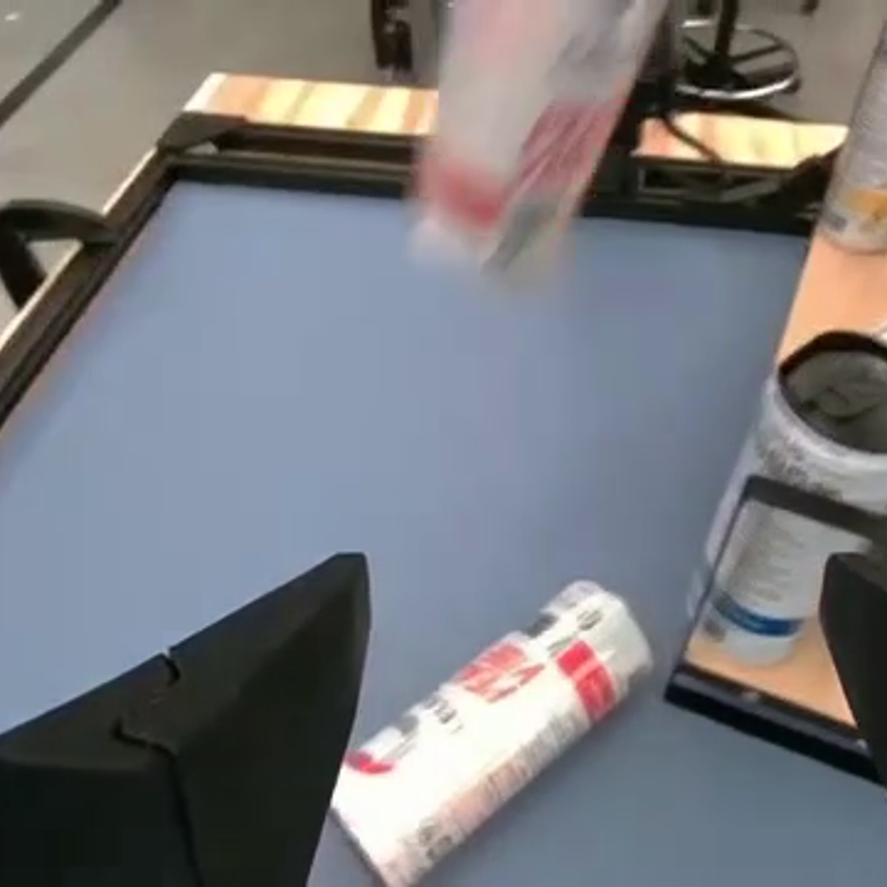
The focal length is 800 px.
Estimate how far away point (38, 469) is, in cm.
48.5
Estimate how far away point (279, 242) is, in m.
0.648
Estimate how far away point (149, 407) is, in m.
0.522
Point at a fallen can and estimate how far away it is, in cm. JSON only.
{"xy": [498, 723], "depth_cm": 33.8}
